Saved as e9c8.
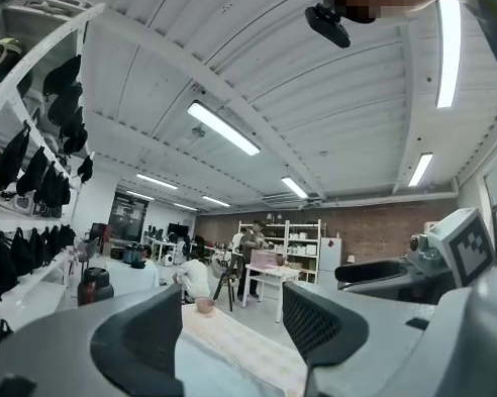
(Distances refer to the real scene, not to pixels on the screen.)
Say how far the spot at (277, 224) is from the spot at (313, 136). 3.19 m
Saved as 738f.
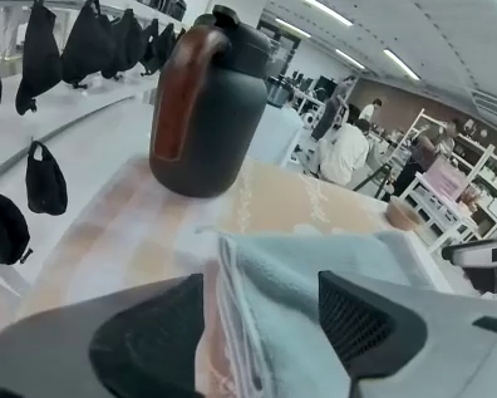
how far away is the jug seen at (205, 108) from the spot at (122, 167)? 0.16 m
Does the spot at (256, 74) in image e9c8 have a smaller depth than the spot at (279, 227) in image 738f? nope
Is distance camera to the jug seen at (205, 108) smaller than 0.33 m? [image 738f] yep
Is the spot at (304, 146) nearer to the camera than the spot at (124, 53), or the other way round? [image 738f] the spot at (124, 53)
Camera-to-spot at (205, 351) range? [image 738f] 0.13 m
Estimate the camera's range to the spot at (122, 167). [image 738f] 0.25 m
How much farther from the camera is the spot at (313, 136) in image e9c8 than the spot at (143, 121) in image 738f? 0.88 m
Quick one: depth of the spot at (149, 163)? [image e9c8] 3.72 m
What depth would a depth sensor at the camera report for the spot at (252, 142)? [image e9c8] 2.18 m
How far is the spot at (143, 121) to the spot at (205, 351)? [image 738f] 1.82 m
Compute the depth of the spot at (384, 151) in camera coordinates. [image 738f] 4.16 m
